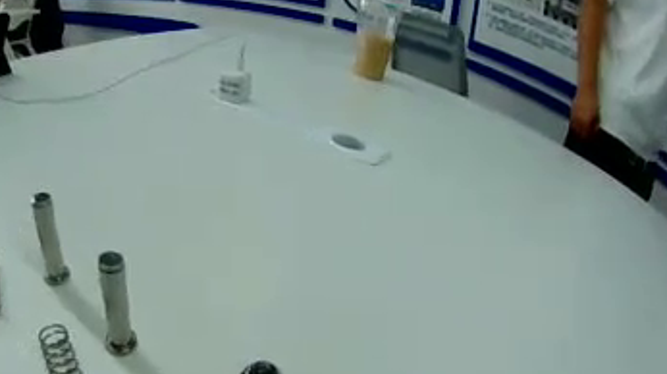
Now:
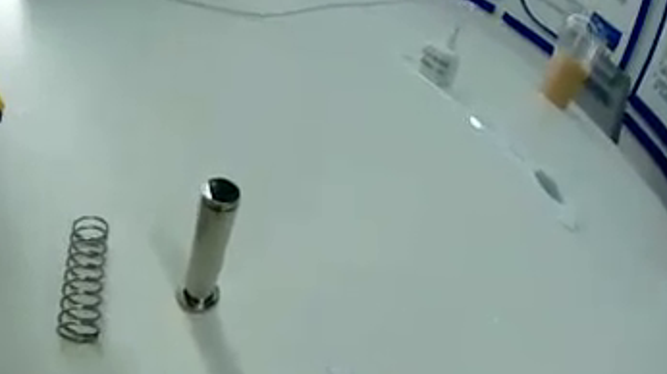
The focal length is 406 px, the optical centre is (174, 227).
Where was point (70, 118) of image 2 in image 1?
out of view
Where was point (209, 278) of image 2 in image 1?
[54, 256]
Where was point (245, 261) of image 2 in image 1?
[85, 252]
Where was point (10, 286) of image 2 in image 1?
out of view
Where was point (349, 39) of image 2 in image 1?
[161, 93]
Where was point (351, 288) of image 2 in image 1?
[160, 249]
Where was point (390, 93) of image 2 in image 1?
[192, 123]
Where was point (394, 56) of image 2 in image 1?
[200, 95]
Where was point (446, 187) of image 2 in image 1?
[238, 172]
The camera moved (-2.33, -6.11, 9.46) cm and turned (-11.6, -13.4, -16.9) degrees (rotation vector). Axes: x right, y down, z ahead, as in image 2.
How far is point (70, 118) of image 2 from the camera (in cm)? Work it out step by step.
In image 1: out of view, so can't triangulate
Depth ≈ 23.7 cm
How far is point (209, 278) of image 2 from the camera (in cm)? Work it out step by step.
In image 1: (54, 256)
Lens distortion: small
With the camera's turn undone = (54, 256) rotated by (11.6, 13.4, 16.9) degrees = (159, 153)
Disparity in y = 153 - 278 = -125 px
Pixels from centre = 153 - 227 = -74 px
Depth = (focal length × move down - pixels from centre × move ahead) / disparity = (406 × (-6.11) - (-74) × 9.46) / (-125) = (-2480.66 - (-700.04)) / (-125) = -1780.62 / (-125) = 14.2 cm
